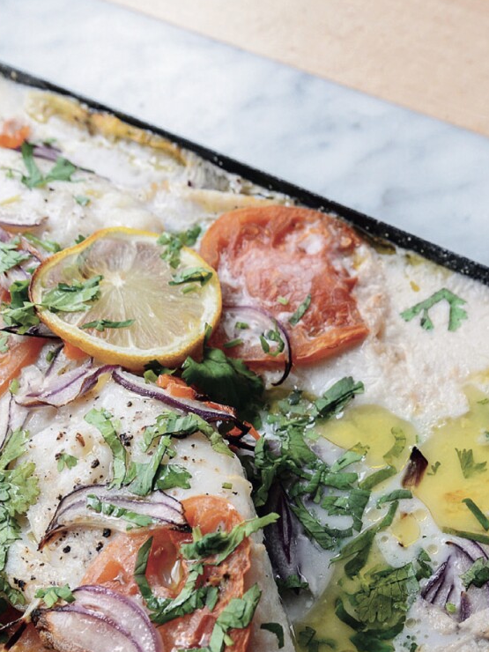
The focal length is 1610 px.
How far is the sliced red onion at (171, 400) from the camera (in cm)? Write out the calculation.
Edge pixels: (112, 375), (238, 421)
Physical span ≈ 3.9 cm
Apparent span = √((238 − 112)² + (421 − 375)²) = 134 px
Depth = focal length × physical span / apparent span = 1610 × 3.9 / 134 = 46.9 cm
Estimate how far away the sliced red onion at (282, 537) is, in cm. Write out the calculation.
Edge pixels: (276, 482), (294, 590)
Physical span ≈ 3.2 cm
Apparent span = √((294 − 276)² + (590 − 482)²) = 109 px
Depth = focal length × physical span / apparent span = 1610 × 3.2 / 109 = 47.3 cm
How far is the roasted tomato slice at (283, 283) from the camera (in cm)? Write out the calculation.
Edge pixels: (200, 244), (360, 244)
Physical span ≈ 5.1 cm
Apparent span = 360 − 200 = 160 px
Depth = focal length × physical span / apparent span = 1610 × 5.1 / 160 = 51.3 cm
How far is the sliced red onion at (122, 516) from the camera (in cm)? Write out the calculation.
Edge pixels: (41, 540), (187, 522)
Physical span ≈ 4.1 cm
Apparent span = √((187 − 41)² + (540 − 522)²) = 147 px
Depth = focal length × physical span / apparent span = 1610 × 4.1 / 147 = 44.9 cm
